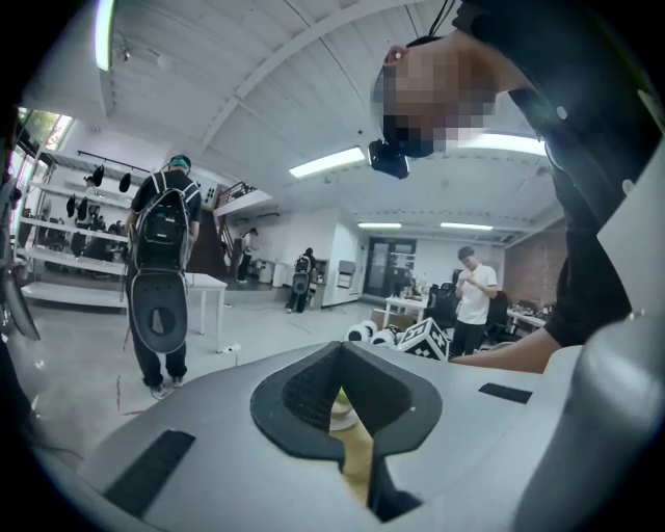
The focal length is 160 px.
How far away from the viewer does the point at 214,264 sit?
14.585 ft

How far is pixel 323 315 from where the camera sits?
341.8cm

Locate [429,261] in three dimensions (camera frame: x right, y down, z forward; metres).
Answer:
(2.998, -0.101, 4.585)

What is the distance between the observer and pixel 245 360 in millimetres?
1340

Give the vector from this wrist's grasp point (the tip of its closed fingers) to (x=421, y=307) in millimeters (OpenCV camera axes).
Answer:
(1202, 549, 1914)

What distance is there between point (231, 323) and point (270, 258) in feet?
10.76

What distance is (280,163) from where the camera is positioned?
8.326ft

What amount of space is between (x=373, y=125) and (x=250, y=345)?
305.8 centimetres

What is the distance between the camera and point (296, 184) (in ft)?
10.80

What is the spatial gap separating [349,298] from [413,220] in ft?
9.89

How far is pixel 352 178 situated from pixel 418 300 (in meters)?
2.47

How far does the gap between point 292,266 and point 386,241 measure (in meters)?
3.26

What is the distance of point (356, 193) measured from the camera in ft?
11.15

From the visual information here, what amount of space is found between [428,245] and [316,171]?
4.04m

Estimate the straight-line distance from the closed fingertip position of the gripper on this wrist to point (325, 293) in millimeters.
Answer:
3950

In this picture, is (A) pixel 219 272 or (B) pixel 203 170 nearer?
(A) pixel 219 272

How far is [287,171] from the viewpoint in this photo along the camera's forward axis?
279.5cm

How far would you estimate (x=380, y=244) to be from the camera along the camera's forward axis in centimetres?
541.3

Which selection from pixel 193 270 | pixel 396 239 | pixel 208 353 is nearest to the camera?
pixel 208 353

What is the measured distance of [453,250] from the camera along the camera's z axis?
4.25 m

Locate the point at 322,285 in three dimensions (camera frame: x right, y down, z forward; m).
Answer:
(-0.320, 0.515, 3.859)

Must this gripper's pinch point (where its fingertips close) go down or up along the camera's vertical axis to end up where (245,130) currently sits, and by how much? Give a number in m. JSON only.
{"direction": "up", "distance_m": 2.015}

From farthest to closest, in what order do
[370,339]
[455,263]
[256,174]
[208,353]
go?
1. [455,263]
2. [256,174]
3. [370,339]
4. [208,353]

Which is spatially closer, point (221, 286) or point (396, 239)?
point (221, 286)

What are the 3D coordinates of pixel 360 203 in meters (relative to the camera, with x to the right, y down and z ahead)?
(0.623, -1.566, 3.830)

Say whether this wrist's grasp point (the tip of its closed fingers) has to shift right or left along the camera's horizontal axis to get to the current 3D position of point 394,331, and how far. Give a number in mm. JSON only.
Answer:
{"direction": "right", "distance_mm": 763}
